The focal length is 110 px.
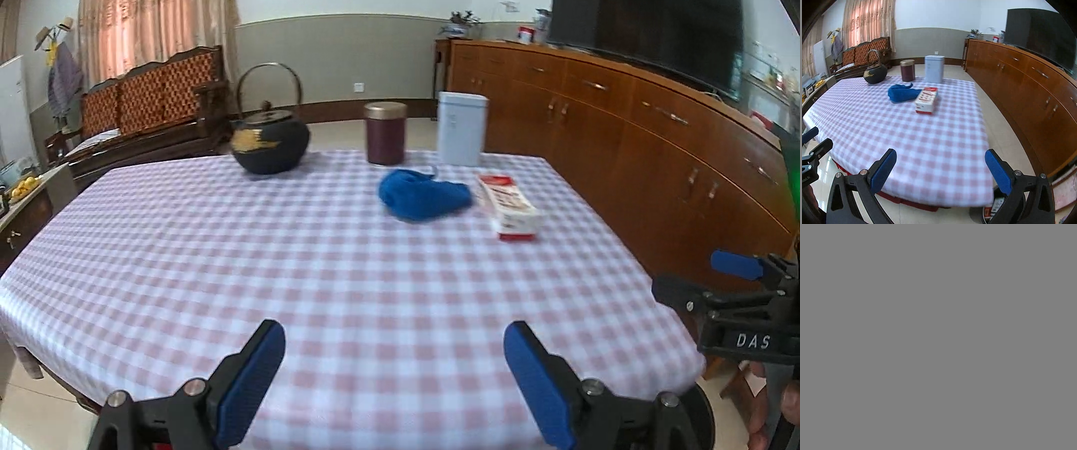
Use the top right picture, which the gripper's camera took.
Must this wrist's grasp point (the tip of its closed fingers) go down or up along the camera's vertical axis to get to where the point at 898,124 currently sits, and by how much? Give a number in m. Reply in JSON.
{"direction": "up", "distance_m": 0.022}

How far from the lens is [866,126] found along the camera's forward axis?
0.826ft

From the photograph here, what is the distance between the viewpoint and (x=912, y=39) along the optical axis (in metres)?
1.911

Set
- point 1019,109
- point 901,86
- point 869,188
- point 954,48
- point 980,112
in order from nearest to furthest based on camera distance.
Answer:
point 869,188 < point 980,112 < point 901,86 < point 1019,109 < point 954,48

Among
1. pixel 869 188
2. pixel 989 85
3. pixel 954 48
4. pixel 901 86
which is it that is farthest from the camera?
pixel 954 48

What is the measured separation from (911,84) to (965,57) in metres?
2.152

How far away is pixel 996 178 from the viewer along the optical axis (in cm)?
7.5

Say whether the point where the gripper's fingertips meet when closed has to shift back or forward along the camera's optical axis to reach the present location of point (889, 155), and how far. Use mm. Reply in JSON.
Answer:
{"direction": "back", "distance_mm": 39}

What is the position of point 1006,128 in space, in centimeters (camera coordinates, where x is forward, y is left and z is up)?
(91.0, -66.2, -9.9)

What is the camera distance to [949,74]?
1866 millimetres

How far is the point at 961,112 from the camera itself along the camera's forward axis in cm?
31.6

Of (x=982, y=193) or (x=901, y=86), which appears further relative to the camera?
(x=901, y=86)

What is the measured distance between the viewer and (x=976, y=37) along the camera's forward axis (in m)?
1.758

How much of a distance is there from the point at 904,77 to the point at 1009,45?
1492 mm

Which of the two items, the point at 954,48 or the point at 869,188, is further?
the point at 954,48

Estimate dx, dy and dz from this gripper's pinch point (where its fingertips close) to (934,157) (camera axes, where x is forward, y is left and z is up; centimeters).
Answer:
(7.5, 1.3, -4.1)

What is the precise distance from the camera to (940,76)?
1.471 feet

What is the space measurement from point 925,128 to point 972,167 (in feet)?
0.474

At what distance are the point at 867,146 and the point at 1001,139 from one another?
37.09 inches

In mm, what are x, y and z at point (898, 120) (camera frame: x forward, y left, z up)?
(276, 117, -6)

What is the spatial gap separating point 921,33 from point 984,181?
8.918 feet

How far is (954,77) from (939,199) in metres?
1.861

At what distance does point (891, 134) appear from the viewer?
23.9 centimetres

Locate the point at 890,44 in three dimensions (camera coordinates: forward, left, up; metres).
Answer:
(1.843, 1.180, 1.753)

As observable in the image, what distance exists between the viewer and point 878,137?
9.02 inches

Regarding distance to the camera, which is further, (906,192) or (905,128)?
(905,128)

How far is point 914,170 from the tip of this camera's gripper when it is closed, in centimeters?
9.4
